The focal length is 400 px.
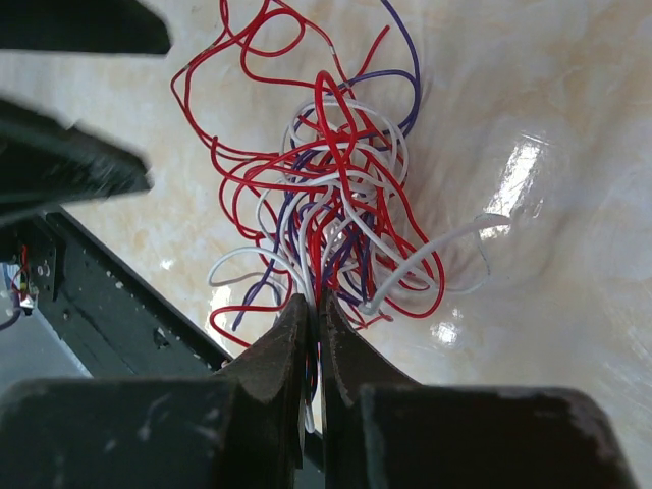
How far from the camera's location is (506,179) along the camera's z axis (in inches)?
6.06

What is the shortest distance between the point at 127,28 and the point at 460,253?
0.159m

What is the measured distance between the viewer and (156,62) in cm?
26.9

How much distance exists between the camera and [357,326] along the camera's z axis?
0.204 m

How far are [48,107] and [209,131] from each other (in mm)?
234

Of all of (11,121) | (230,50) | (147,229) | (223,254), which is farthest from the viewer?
(147,229)

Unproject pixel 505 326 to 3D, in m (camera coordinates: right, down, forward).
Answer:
(0.073, 0.032, 0.162)

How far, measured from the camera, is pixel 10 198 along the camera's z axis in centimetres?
11.3

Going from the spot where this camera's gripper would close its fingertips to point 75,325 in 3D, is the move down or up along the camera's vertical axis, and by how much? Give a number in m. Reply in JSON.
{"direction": "down", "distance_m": 0.056}

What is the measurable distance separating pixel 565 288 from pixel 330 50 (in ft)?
0.483

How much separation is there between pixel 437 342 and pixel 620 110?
112mm

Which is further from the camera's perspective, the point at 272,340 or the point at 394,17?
the point at 394,17

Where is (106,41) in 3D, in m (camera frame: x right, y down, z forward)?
(-0.085, -0.080, 0.153)

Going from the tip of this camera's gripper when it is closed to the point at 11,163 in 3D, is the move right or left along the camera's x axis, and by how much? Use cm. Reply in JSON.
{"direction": "left", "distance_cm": 7.9}

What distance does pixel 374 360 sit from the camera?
0.291ft

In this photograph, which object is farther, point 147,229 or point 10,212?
point 147,229

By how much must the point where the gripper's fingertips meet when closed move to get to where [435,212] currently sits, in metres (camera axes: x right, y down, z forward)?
(0.051, -0.035, 0.023)

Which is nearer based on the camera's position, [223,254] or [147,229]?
[223,254]

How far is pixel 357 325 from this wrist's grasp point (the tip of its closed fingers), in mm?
61

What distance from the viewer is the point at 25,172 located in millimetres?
107

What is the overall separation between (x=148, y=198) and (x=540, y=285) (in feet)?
0.867

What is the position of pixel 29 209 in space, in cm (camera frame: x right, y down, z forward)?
(-8.9, -1.2, 11.8)

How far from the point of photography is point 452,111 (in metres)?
0.162

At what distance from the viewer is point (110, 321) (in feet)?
1.149

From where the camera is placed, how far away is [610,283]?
0.456 ft

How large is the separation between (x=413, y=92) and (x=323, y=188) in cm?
5.8

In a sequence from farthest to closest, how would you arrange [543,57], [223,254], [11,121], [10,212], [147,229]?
[147,229] > [223,254] > [543,57] > [10,212] > [11,121]
